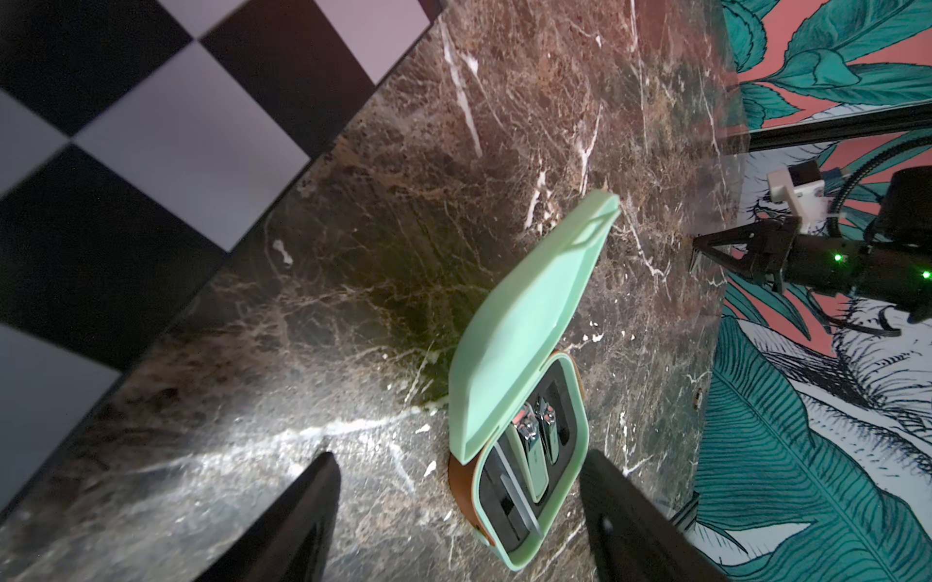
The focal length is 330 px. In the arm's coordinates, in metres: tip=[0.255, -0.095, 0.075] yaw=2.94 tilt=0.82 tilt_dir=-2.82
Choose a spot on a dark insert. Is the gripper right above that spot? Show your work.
Dark insert: pixel (561, 391)
Going straight down, the gripper lands at: (360, 398)
Offset right in the picture ≈ 0.141 m
Offset up in the picture ≈ -0.032 m, ignoring height (the point only appears above the landing spot because of the viewpoint)
Picture right, in the arm's axes = (cos(yaw), sin(yaw)) = (cos(2.94), sin(2.94)) = (-0.980, 0.200)
Picture up, in the arm's axes = (-sin(yaw), cos(yaw)) = (-0.200, -0.980)
Move = offset right × picture right + offset up × picture up = 0.141 × (-0.980, 0.200) + (-0.032) × (-0.200, -0.980) = (-0.132, 0.060) m
Goal = tip + move = (0.255, -0.095) + (-0.132, 0.060) = (0.123, -0.035) m
Length of the move = √((-0.132)² + 0.060²) = 0.145 m
Lined up (within 0.02 m)? 0.145 ≥ 0.02, so no
